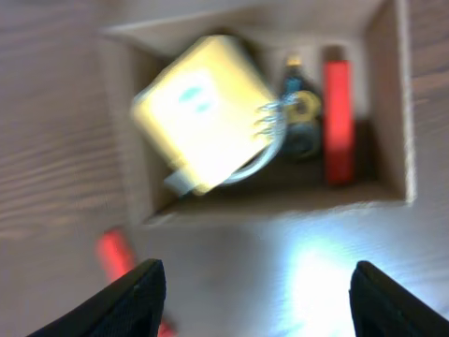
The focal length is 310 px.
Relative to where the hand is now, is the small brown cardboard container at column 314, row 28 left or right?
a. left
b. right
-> b
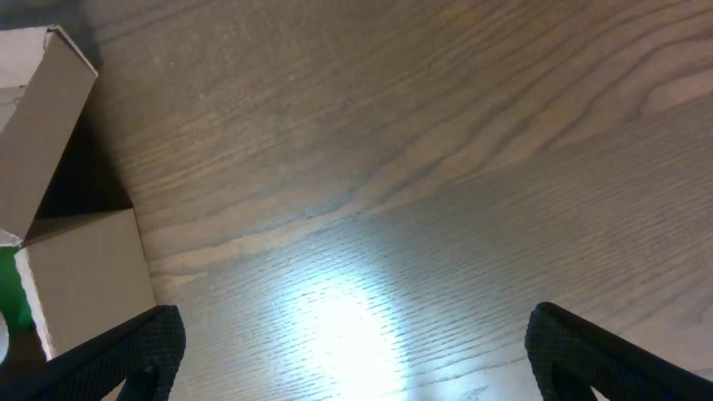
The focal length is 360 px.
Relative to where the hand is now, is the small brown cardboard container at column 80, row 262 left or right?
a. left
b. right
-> a
